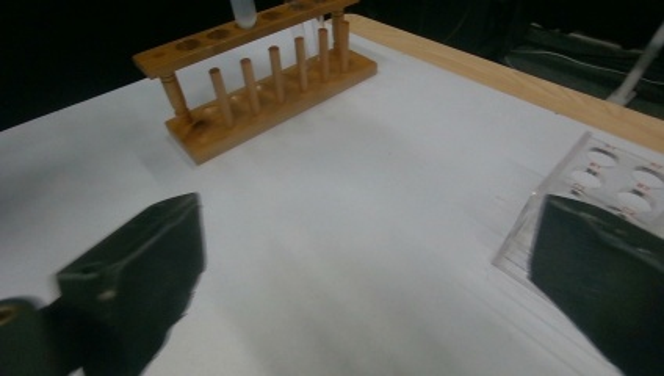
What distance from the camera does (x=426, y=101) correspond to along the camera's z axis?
375 millimetres

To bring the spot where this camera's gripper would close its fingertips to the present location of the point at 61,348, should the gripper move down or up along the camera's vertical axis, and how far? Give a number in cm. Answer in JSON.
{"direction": "down", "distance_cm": 2.0}

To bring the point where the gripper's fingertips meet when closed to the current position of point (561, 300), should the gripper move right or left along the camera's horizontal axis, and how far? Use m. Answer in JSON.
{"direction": "right", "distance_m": 0.045}

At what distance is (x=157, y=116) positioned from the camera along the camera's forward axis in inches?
14.73

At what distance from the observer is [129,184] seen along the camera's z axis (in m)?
0.303

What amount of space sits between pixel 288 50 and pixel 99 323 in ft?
1.533

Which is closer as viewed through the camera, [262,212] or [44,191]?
[262,212]

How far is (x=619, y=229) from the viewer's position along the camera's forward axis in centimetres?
6.9

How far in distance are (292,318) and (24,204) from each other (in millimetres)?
260

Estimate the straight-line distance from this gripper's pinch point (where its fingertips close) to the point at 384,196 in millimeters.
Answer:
174

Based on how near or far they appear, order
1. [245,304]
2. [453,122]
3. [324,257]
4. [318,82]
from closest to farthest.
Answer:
[245,304], [324,257], [453,122], [318,82]

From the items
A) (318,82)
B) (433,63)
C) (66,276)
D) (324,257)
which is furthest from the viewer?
(433,63)

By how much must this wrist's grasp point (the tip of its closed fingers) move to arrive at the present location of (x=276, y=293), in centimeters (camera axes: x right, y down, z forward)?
(-4.6, 6.5, 11.5)

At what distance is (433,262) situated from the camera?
239 millimetres

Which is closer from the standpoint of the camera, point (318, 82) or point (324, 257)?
point (324, 257)

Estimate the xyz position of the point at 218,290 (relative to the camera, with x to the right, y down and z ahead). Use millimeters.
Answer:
(-77, 70, 230)

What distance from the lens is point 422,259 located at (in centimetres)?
24.1

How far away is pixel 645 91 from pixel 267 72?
1.755 m

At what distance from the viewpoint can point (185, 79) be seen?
1.408 ft

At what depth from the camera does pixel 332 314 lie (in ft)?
0.710

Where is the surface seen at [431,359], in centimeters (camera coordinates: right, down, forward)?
(5.8, 10.0, 19.6)

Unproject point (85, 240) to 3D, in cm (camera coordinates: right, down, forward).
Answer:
(-19.1, 4.1, 26.3)

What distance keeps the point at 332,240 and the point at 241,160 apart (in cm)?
12.5

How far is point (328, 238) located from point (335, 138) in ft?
0.388

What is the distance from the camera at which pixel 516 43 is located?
1.681 m

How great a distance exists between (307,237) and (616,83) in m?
1.829

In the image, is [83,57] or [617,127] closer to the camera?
[617,127]
